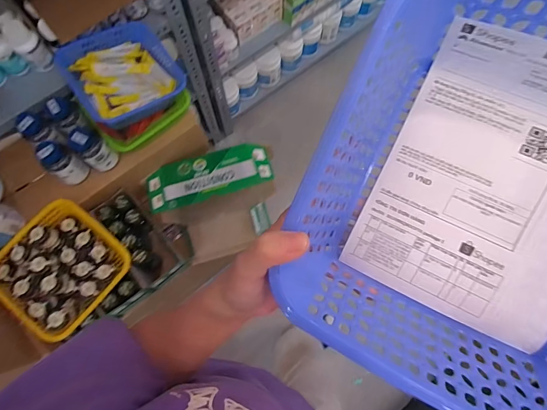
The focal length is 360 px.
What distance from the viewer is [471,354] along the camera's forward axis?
0.244 meters

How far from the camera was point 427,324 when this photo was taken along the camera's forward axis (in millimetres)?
257

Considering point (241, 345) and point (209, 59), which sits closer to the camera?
point (209, 59)

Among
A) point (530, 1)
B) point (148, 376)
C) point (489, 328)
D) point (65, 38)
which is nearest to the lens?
point (530, 1)

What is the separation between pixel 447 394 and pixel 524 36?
0.210 meters

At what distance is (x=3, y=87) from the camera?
744 mm

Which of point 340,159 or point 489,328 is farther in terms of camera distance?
point 489,328

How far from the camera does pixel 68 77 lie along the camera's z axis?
70.4cm

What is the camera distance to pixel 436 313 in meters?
0.271

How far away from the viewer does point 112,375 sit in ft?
0.936

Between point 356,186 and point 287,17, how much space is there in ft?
3.510

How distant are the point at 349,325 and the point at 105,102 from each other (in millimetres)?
671

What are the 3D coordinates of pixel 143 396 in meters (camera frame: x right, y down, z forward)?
(-0.098, 0.145, 0.273)

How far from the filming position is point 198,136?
0.916m

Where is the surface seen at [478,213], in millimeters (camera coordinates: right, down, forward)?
(145, 6, 254)

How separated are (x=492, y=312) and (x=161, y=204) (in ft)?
2.419

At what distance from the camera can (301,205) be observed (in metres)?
0.217

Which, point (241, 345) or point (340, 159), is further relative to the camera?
point (241, 345)

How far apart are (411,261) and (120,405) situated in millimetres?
232

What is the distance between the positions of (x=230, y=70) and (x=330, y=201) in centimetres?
103.4

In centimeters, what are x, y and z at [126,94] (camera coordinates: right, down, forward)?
(-30.5, -23.0, 74.9)

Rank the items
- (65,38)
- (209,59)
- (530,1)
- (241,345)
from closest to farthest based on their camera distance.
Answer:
(530,1) < (65,38) < (209,59) < (241,345)

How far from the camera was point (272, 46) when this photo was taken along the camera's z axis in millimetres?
1307
